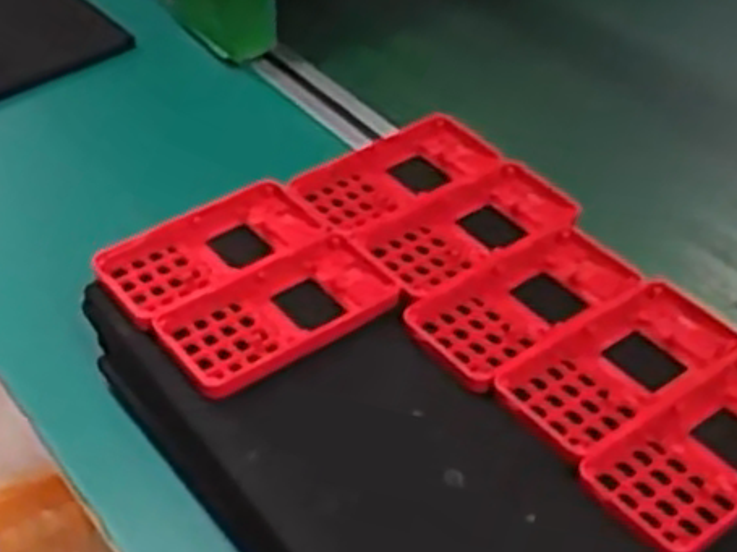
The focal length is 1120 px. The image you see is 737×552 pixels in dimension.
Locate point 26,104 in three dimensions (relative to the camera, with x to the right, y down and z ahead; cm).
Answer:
(-26.5, -13.3, 86.2)

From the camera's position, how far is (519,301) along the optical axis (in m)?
0.609

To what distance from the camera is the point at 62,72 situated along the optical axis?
34.44 inches

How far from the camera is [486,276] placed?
0.615 metres

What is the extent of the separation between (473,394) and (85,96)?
0.457 metres

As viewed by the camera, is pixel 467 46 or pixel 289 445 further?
pixel 467 46

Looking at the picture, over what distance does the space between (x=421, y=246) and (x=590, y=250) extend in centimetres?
9.3

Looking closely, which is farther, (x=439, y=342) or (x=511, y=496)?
(x=439, y=342)

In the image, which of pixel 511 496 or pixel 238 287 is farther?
pixel 238 287

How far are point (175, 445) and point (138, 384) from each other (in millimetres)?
42

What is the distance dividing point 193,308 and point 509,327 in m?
0.166

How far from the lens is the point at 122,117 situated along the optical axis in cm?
85.8

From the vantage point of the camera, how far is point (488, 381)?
0.560m

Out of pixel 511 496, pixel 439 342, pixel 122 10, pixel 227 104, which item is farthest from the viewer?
pixel 122 10

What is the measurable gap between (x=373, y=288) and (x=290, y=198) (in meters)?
0.095

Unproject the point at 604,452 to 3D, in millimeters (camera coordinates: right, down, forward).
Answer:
(109, 82, 528)

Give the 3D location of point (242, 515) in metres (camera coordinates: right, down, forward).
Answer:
(-0.060, 0.114, 0.532)

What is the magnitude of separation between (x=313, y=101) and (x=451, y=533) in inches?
17.13

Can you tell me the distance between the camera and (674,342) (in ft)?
1.898

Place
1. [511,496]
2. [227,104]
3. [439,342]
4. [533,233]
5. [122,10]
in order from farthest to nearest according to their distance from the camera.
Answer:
[122,10] → [227,104] → [533,233] → [439,342] → [511,496]

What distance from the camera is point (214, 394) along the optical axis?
21.78 inches

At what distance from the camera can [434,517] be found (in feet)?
1.689

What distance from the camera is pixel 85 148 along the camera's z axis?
855mm
